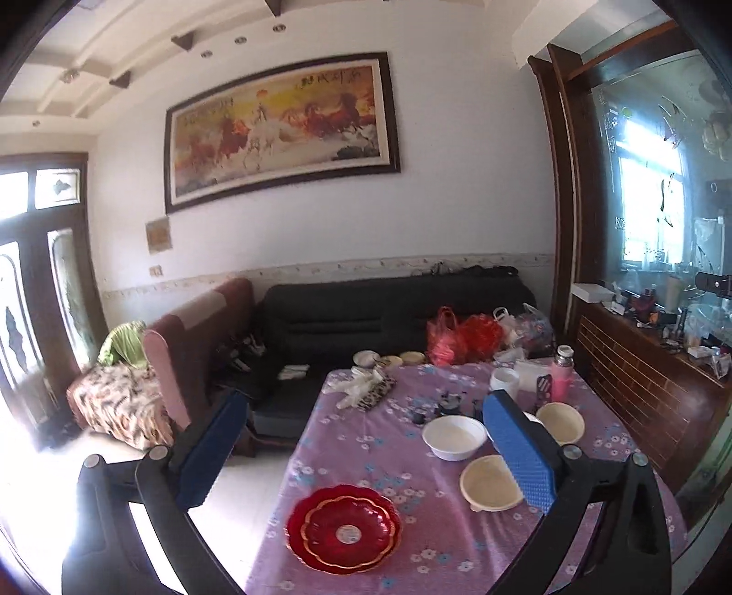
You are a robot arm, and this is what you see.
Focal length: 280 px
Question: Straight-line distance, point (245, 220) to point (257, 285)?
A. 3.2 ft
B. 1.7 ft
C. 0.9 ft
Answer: B.

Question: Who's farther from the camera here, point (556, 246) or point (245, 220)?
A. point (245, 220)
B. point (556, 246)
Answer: A.

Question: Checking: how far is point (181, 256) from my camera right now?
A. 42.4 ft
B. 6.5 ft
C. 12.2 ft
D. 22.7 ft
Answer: B.

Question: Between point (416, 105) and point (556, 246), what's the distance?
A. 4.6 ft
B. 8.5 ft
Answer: A.

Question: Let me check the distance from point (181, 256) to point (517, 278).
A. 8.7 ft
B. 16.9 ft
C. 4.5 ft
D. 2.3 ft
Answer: A.

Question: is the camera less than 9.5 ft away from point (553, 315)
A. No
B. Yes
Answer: B.

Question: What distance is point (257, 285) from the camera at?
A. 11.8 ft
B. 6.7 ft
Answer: B.

